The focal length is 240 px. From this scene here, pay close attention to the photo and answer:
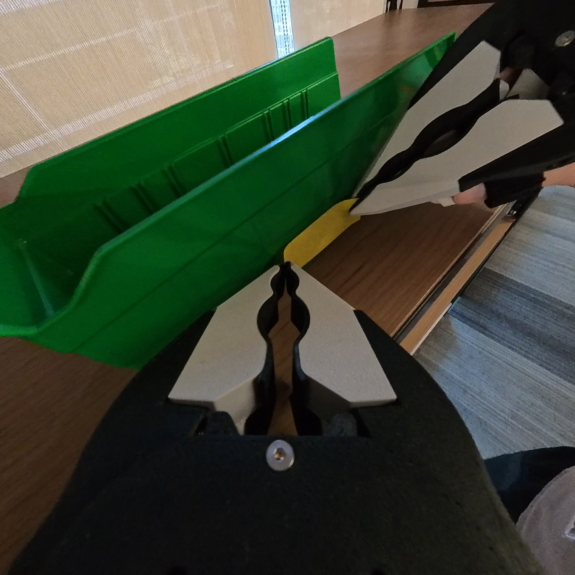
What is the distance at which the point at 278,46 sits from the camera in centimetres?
59.5

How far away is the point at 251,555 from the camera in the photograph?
0.038 meters

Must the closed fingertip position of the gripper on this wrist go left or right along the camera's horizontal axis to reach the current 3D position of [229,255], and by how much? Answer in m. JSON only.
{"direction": "left", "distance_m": 0.028}

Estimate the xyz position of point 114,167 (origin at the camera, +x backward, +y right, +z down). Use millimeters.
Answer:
(-147, -105, -73)

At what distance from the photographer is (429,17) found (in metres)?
0.626

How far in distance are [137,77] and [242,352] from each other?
0.610 m

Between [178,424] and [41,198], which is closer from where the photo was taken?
[178,424]

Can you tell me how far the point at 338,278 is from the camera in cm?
18.1

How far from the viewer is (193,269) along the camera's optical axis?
0.105 metres

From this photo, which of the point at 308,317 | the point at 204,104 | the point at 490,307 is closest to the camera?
the point at 308,317

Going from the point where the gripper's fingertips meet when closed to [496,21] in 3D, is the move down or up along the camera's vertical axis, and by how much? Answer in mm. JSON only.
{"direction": "up", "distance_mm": 119}

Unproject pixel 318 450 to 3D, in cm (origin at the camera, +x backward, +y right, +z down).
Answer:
(-5.1, 0.6, 3.4)

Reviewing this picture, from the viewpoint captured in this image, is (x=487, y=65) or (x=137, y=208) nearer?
(x=487, y=65)

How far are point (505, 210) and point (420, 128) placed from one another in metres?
0.142

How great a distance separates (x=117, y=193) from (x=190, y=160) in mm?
54

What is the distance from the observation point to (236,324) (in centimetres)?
8.9

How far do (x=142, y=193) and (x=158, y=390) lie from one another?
0.145m

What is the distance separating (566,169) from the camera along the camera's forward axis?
5.01 inches

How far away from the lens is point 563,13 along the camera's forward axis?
0.343ft

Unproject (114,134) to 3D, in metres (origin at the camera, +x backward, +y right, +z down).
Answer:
(-0.142, -0.102, -0.090)

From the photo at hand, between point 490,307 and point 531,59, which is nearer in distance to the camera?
point 531,59

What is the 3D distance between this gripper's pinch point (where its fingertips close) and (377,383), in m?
0.098

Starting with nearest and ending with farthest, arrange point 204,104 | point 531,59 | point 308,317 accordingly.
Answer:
point 308,317 < point 531,59 < point 204,104

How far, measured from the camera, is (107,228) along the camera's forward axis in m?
0.155

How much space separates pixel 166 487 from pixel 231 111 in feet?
0.715

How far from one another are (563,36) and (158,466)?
0.213 m

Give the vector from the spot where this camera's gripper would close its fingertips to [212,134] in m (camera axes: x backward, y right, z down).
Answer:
(-0.025, -0.055, -0.098)
